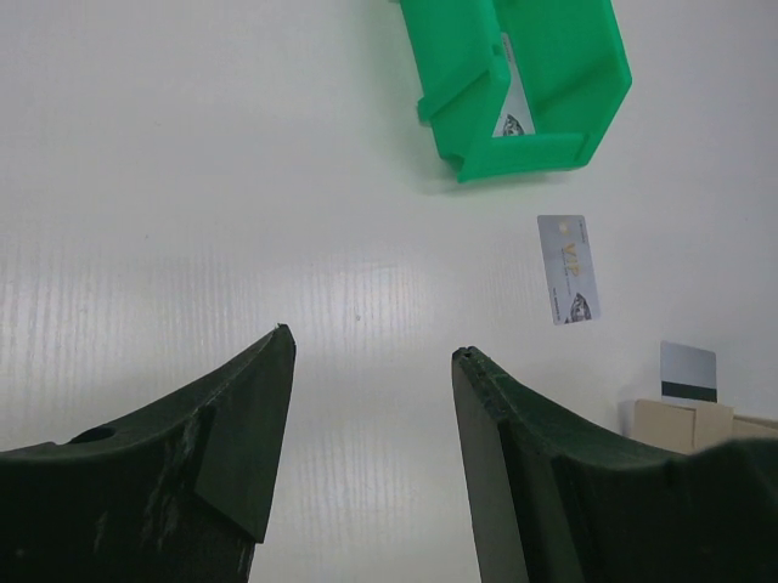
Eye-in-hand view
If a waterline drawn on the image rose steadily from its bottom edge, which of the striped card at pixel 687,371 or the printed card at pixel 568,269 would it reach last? the printed card
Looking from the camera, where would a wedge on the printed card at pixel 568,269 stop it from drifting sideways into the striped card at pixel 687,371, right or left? right
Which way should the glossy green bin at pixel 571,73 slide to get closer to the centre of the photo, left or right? left
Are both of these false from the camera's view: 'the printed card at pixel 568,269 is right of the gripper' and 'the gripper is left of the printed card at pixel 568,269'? no
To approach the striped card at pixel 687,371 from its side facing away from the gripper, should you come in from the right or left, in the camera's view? right
